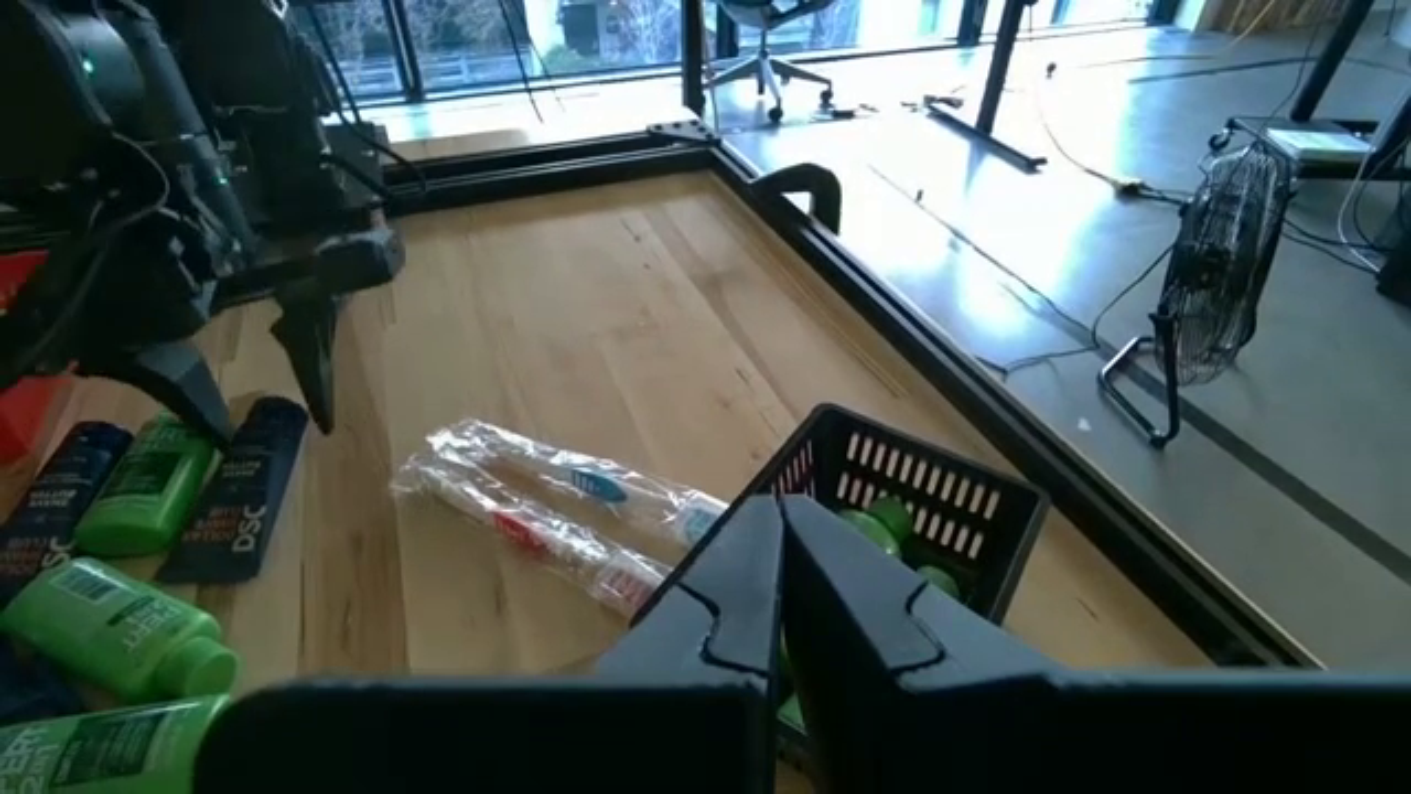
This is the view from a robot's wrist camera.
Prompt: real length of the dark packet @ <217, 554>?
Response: 10.3 cm

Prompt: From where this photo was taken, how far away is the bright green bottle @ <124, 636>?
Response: 27.7 cm

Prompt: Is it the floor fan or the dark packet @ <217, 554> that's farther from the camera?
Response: the floor fan

